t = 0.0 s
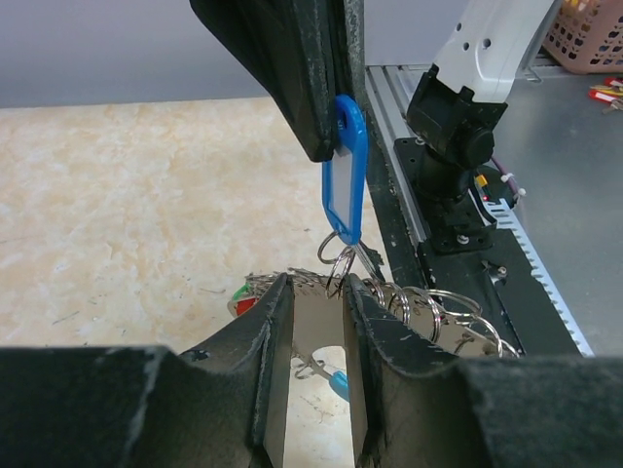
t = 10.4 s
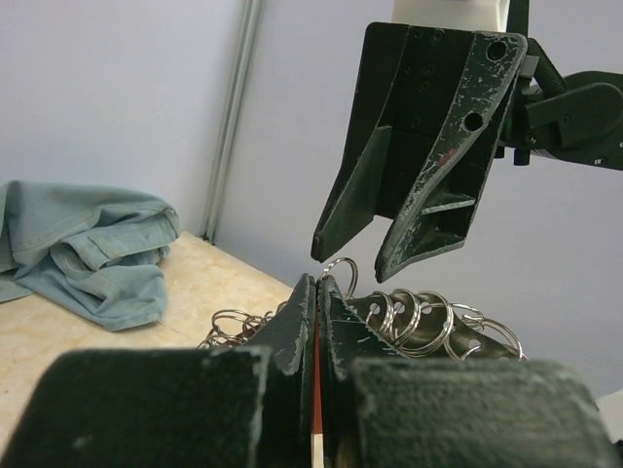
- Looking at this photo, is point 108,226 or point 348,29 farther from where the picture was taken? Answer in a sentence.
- That would be point 348,29.
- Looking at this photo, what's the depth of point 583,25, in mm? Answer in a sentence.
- It's 550 millimetres away.
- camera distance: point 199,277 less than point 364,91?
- No
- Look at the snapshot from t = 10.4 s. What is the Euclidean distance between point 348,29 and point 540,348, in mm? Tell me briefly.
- 668 millimetres
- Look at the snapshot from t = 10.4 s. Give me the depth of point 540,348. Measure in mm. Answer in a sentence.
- I'd say 648 millimetres.
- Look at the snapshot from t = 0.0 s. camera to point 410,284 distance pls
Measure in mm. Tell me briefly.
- Estimated at 417 millimetres.
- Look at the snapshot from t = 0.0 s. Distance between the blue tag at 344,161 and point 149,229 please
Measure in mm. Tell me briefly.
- Straight line: 394 millimetres.
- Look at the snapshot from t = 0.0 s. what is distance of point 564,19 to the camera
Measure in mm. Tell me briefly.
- 652 millimetres from the camera.
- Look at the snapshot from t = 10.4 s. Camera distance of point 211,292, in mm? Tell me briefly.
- 675 millimetres, roughly.
